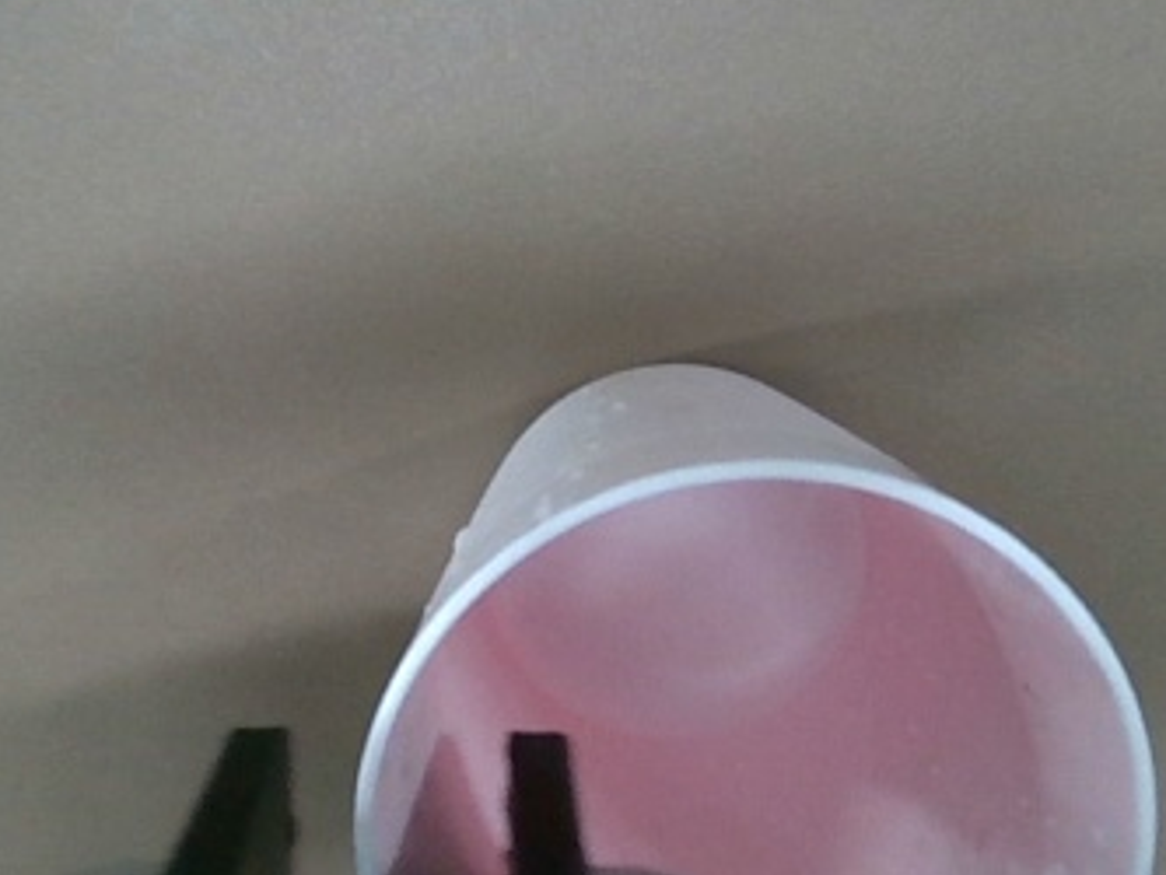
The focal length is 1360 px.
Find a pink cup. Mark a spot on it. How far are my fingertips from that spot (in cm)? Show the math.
Where the fingertips would meet: pixel (394, 815), depth ≈ 16.4 cm
Pink cup: pixel (831, 698), depth ≈ 19.4 cm
Forward = object depth - fingertip depth = 19.4 - 16.4 = 3.0 cm
Right of the fingertips ≈ 6.1 cm
Down from the fingertips ≈ -0.6 cm
Total distance = sqrt(forward^2 + right^2 + down^2) = sqrt(3.0^2 + 6.1^2 + (-0.6)^2) = 6.8 cm
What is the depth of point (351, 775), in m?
0.215
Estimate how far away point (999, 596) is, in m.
0.150
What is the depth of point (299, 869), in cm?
21.8
